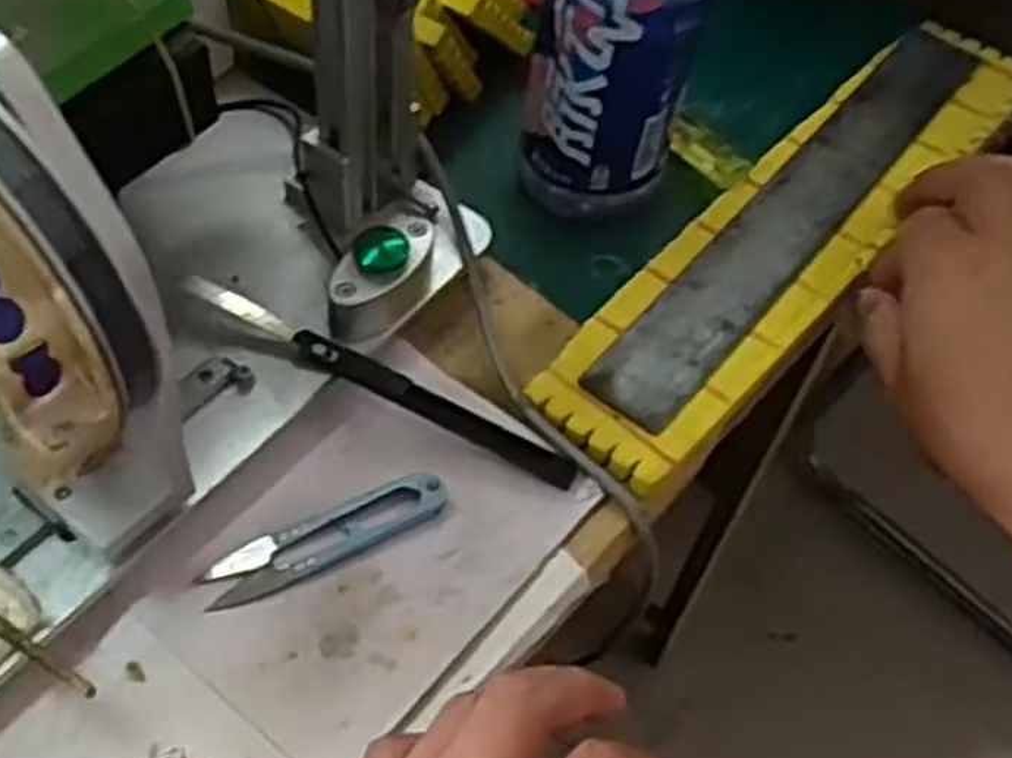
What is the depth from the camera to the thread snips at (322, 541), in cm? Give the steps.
Edges: (206, 606), (448, 497)
True size across the view ≈ 10.4 cm
Size in pixels = √((448 − 206)² + (606 − 497)²) = 265 px
Focal length ≈ 1070 px
Distance = focal length × true size / size in pixels = 1070 × 10.4 / 265 = 42.0 cm
